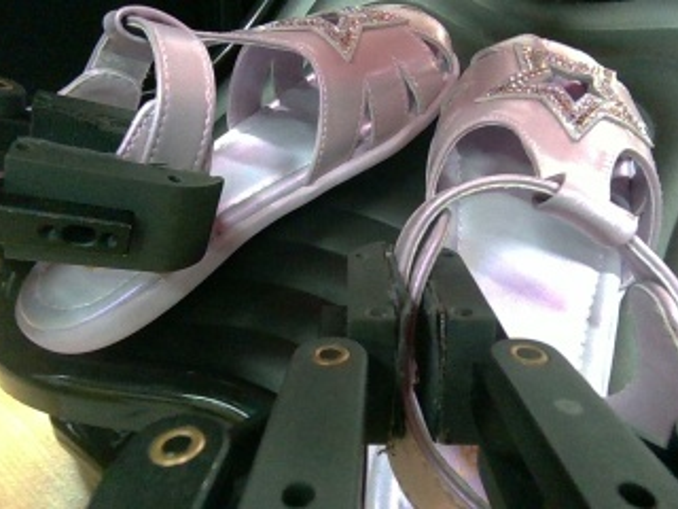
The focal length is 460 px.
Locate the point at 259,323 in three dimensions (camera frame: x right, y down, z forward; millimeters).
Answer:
(-26, 23, 155)

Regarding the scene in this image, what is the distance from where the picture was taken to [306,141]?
0.557 feet

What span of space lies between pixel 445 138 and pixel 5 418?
267mm

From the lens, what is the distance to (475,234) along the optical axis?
131 millimetres

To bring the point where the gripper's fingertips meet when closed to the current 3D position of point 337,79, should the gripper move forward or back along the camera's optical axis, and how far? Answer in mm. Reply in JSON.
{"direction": "forward", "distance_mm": 24}

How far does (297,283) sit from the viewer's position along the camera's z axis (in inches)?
6.44

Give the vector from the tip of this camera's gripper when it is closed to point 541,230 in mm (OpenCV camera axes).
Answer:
(43, -13, 16)

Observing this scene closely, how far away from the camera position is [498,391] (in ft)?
0.214

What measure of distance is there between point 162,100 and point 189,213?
2.9cm

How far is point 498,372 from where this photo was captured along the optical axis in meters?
0.066

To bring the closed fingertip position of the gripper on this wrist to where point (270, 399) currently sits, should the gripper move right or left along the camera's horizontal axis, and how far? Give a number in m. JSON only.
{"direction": "left", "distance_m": 0.034}

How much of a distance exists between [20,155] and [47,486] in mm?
200

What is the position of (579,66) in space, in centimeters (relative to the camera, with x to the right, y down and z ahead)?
(6.3, -4.9, 11.8)

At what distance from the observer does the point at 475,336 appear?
0.075 metres

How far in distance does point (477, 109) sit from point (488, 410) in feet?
0.242

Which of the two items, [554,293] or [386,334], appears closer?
[386,334]

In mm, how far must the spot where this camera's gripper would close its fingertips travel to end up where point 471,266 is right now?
25

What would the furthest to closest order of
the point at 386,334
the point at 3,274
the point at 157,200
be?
1. the point at 3,274
2. the point at 157,200
3. the point at 386,334

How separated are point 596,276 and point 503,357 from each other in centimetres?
6.5

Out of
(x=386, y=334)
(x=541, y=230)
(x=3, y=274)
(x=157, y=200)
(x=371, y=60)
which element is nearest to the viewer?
(x=386, y=334)

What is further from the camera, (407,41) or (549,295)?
(407,41)

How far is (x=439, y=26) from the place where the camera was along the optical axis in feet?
0.555

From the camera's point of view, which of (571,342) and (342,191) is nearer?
(571,342)

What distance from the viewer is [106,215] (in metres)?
0.094

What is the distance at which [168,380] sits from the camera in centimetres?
14.2

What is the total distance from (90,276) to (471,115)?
0.400ft

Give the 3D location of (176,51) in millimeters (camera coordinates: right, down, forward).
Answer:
(-40, -50, 114)
